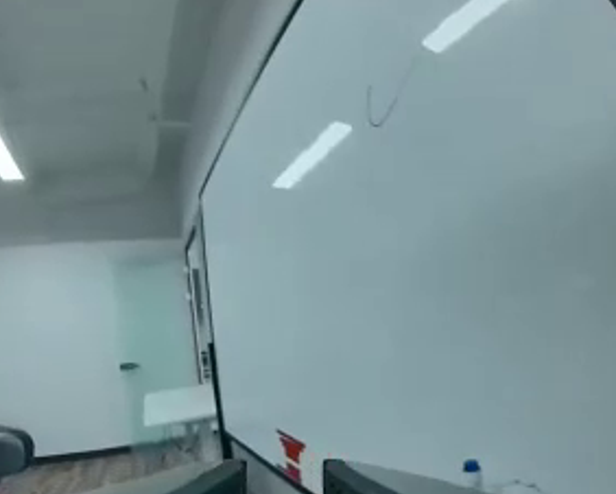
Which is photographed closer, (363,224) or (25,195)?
(363,224)

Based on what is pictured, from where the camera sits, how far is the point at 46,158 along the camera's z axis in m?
3.186

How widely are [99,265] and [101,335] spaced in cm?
84.5

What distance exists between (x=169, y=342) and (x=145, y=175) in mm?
2192

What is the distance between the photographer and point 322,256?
518mm

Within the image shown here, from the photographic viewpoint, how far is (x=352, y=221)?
0.452 m

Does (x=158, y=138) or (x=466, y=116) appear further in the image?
(x=158, y=138)

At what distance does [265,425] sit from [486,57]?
0.787 meters

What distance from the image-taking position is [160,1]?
2067 millimetres

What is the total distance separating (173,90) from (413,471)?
139.99 inches

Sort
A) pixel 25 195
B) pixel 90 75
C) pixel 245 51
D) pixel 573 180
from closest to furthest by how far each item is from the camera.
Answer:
pixel 573 180 → pixel 245 51 → pixel 90 75 → pixel 25 195

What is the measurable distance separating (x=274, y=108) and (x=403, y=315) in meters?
0.518

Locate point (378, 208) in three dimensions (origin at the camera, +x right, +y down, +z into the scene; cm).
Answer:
(8.8, -4.8, 40.7)

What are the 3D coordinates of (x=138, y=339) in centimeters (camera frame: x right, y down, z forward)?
(-203.0, 107.6, 354.1)

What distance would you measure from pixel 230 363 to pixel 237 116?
2.371 feet

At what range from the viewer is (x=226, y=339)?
97.2 cm

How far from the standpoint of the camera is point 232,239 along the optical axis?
0.909 metres

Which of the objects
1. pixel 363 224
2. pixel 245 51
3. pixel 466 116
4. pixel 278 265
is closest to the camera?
pixel 466 116

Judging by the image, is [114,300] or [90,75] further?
[114,300]

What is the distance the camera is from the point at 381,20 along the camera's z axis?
39.4 centimetres

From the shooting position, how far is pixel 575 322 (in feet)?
0.666

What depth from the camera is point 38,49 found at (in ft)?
6.624

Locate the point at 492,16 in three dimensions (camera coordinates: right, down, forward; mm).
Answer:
(168, -215, 256)
